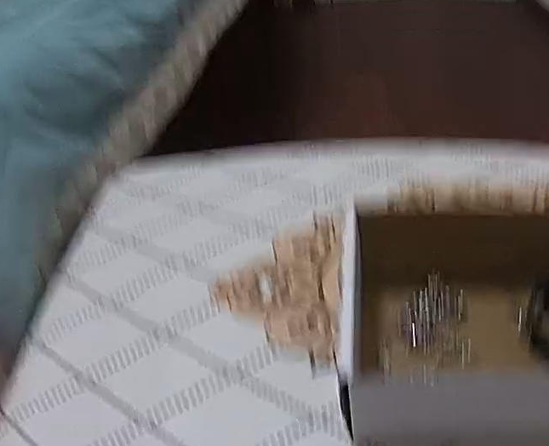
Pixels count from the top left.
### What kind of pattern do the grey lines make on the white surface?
a diamond lattice

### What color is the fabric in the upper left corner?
teal blue

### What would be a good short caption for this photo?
Blurry view of an open box

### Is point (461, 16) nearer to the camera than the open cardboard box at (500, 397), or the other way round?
the open cardboard box at (500, 397)

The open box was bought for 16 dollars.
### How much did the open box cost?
The open box cost 16 dollars.

